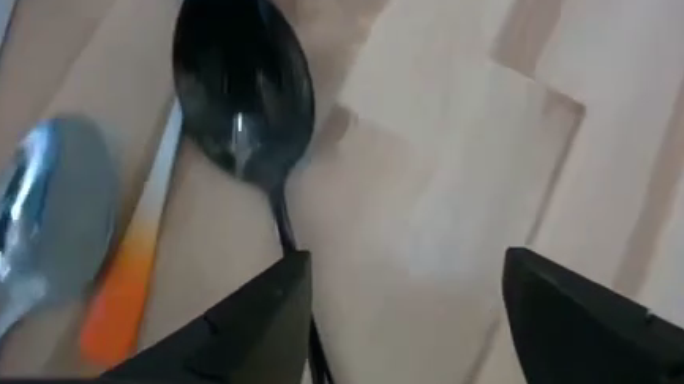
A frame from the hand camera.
Operator: From the camera, how far is the black spoon near (242, 78)? [m] A rough figure will do. Number only.
Robot: 0.16
Operator: Give the depth of the spot at pixel (316, 334) relative to the camera. [m] A rough figure will do. Number only.
Robot: 0.17
Operator: Kindly provide the distance between the spot at pixel (566, 59) and the black spoon near (242, 78). [m] A rough figure will do. Number only.
Robot: 0.12
Operator: What's the range from the camera to the spot at pixel (473, 101)? [m] A rough figure will do. Number only.
Robot: 0.19
Operator: what depth is the spot at pixel (305, 54) at
[m] A rough figure will do. Number only.
Robot: 0.19
Operator: How far into the scene is the spot at pixel (566, 59), counting from the camera? [m] A rough figure will do. Number only.
Robot: 0.19
Operator: For this image, determine the depth of the spot at pixel (38, 89). [m] A rough figure will do. Number only.
Robot: 0.18
